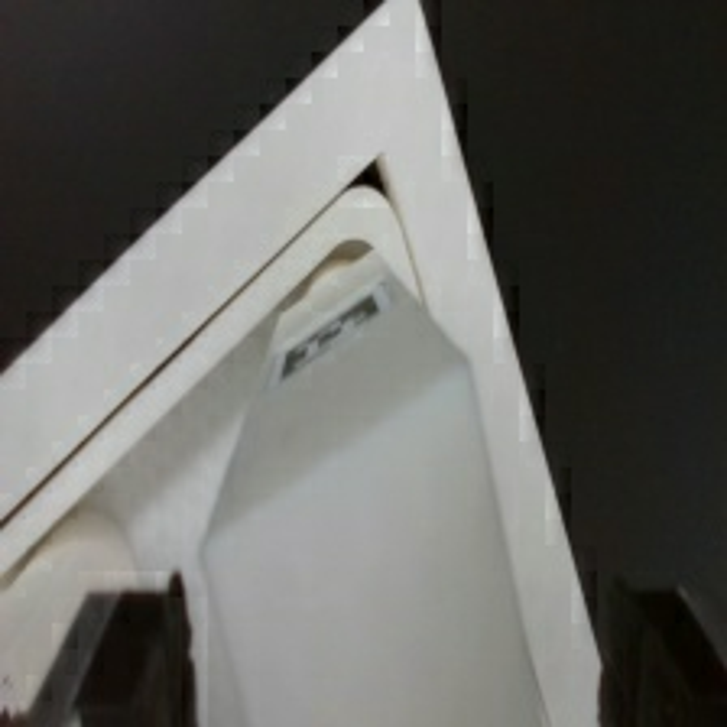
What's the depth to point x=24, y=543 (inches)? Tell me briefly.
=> Point x=24, y=543 is at a depth of 6.1 in.
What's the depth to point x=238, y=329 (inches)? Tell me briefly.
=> Point x=238, y=329 is at a depth of 6.0 in.
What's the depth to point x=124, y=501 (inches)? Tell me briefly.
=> Point x=124, y=501 is at a depth of 7.0 in.
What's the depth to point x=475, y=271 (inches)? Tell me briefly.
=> Point x=475, y=271 is at a depth of 6.2 in.
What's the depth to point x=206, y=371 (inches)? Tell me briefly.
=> Point x=206, y=371 is at a depth of 6.0 in.
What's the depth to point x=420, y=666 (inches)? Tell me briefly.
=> Point x=420, y=666 is at a depth of 2.3 in.
